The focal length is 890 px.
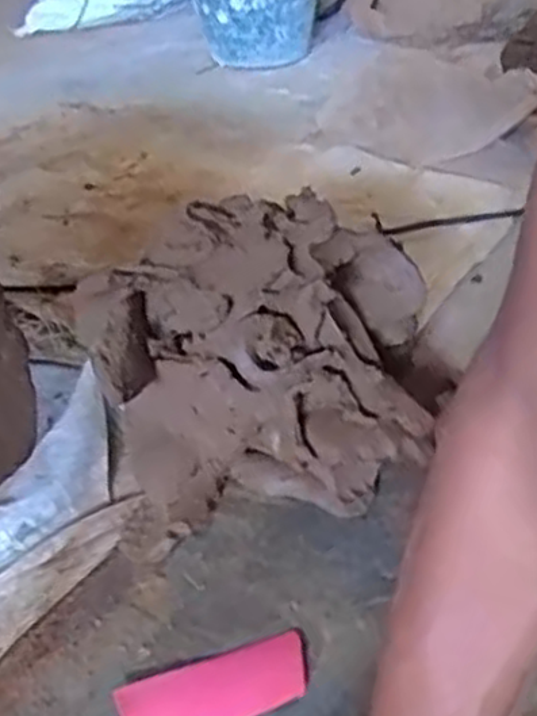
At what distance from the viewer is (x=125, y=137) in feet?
3.775

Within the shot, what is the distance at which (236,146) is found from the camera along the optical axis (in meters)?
1.120

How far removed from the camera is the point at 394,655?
1.258ft

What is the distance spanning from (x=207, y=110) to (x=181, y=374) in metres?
0.701

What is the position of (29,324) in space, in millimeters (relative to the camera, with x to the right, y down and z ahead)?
(-212, -30, 812)

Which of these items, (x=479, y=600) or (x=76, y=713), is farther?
(x=76, y=713)

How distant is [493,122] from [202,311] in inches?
22.93

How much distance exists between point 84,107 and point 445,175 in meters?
0.529

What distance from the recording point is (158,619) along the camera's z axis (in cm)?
55.6

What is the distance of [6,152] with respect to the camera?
1126 mm

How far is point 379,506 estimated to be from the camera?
0.613 m

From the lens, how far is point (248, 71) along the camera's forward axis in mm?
1374

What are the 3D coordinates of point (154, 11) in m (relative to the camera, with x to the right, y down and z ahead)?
(-0.204, -0.627, 1.634)

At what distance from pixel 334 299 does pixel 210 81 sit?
0.884m

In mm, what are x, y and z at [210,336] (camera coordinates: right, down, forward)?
(-38, -14, 588)

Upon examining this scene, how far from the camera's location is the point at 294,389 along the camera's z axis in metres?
0.580

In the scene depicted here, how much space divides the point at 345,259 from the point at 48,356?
304 millimetres

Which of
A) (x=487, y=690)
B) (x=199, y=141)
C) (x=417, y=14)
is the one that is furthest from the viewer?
(x=417, y=14)

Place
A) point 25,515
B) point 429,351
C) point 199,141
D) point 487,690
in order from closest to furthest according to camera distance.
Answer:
1. point 487,690
2. point 25,515
3. point 429,351
4. point 199,141

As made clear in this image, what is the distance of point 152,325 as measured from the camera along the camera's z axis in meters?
0.636

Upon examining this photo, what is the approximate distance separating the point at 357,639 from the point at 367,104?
0.797m

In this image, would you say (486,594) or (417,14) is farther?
(417,14)

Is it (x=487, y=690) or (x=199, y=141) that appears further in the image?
(x=199, y=141)
